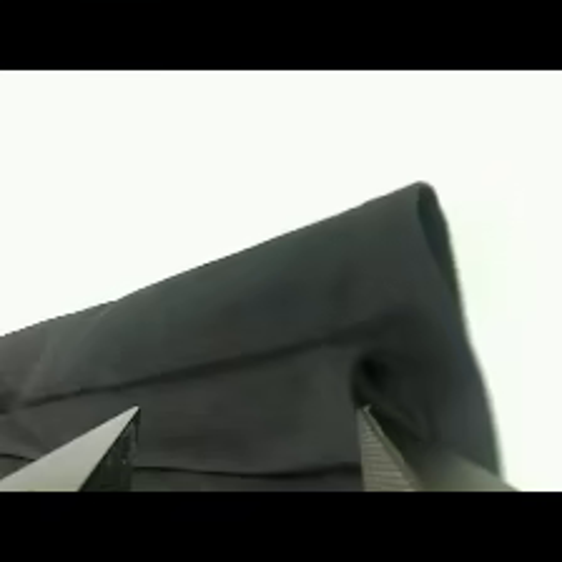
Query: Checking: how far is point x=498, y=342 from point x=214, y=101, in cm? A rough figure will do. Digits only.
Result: 15
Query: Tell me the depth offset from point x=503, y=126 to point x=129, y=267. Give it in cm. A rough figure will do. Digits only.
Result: 14
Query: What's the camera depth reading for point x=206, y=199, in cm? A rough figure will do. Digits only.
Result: 26
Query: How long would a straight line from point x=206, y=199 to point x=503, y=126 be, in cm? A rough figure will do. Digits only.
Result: 13
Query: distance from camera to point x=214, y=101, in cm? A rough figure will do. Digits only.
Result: 24
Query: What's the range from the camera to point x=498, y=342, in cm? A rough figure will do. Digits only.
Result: 19
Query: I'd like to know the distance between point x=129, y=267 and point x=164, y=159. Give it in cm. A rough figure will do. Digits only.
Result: 7
